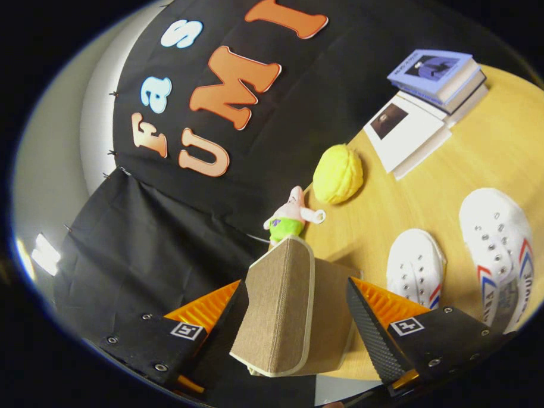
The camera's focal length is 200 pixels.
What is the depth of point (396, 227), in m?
0.320
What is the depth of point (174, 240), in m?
0.941
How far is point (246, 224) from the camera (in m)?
1.256
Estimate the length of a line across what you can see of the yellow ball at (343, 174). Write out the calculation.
True span: about 12.3 cm
Endpoints: (313, 174), (362, 174)
Span in pixels = 362 - 313 = 49 px
